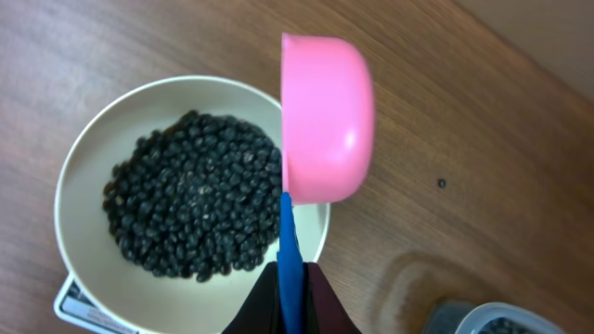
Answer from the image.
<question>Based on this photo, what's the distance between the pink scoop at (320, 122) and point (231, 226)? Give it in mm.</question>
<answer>Looks like 153 mm.</answer>
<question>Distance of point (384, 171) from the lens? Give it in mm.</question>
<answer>That's 330 mm.</answer>
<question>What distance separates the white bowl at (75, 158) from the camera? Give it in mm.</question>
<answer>The camera is 176 mm from the white bowl at (75, 158).</answer>
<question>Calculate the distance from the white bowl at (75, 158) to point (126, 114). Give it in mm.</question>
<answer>Looks like 39 mm.</answer>
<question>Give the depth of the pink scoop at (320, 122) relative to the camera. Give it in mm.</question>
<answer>About 117 mm.</answer>
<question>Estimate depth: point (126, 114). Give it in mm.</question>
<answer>Roughly 193 mm from the viewpoint.</answer>
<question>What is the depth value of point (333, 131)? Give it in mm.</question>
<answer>Its depth is about 117 mm.</answer>
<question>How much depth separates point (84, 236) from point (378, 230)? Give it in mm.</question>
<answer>Close to 139 mm.</answer>
